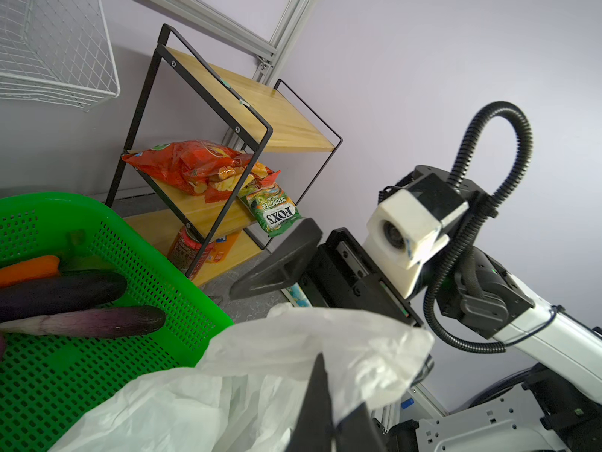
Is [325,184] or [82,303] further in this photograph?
[325,184]

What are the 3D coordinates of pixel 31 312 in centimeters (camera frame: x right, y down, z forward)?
(-34.0, 10.2, 36.4)

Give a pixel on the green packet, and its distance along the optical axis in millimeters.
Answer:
(275, 209), 540 millimeters

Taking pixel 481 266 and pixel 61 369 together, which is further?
pixel 61 369

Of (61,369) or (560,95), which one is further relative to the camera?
(560,95)

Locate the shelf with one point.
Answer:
(298,125)

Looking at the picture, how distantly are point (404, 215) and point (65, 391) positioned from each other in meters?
0.457

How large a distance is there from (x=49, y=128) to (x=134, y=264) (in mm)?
245

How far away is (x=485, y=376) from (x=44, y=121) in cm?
109.1

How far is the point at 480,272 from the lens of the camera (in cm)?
23.5

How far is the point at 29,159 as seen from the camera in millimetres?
463

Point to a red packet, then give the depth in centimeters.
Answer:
(193, 164), 40.1 centimeters

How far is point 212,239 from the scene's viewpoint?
427 millimetres

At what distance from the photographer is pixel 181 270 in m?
0.484

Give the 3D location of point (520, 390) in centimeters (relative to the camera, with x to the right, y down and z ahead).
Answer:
(32.4, 22.7, 34.2)

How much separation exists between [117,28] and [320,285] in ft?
1.584

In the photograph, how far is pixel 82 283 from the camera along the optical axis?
1.315 feet

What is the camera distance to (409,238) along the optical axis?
0.131m

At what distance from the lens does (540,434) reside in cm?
30.8

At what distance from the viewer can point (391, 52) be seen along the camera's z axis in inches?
22.27
